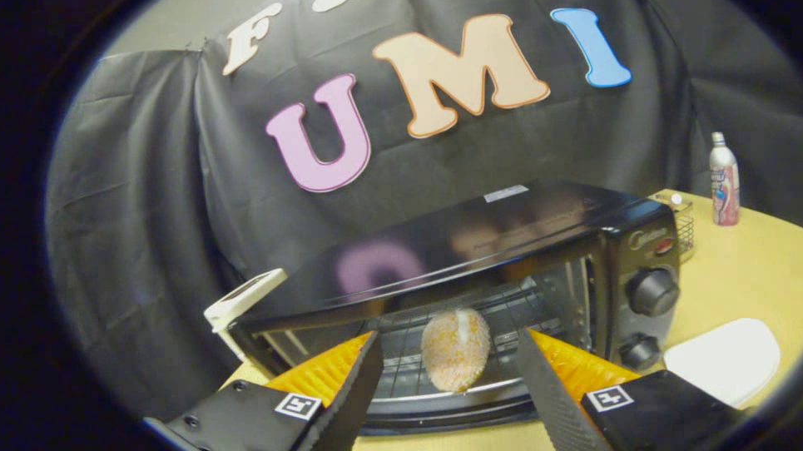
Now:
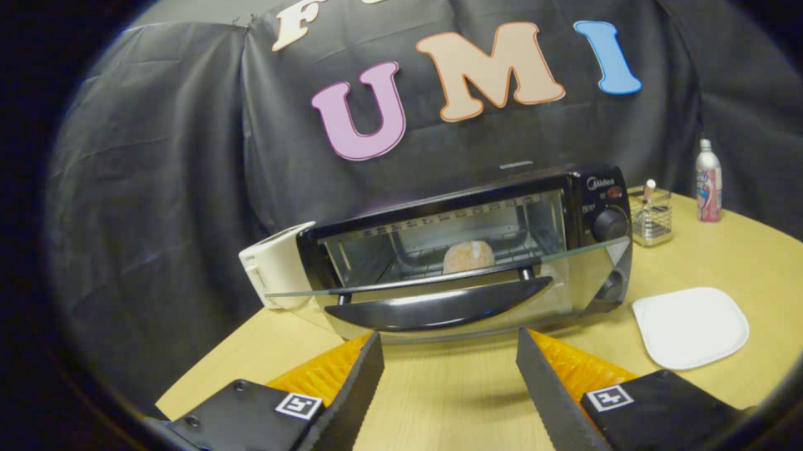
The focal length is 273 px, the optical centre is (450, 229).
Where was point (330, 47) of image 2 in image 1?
[281, 64]
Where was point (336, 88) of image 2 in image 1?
[290, 111]
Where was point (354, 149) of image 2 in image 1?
[318, 179]
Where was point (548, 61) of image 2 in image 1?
[527, 55]
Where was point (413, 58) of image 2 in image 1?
[371, 67]
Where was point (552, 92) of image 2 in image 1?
[535, 92]
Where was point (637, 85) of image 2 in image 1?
[627, 75]
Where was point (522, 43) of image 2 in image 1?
[495, 38]
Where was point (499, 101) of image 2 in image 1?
[475, 108]
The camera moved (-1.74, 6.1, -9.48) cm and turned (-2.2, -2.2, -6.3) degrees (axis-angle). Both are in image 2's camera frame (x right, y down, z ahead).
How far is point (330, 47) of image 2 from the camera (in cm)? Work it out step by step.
Match in image 1: (281, 64)
Lens distortion: too large to triangulate
Depth by eye: about 62.3 cm
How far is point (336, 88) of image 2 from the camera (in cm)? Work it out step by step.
Match in image 1: (290, 111)
Lens distortion: too large to triangulate
Depth by eye: about 67.0 cm
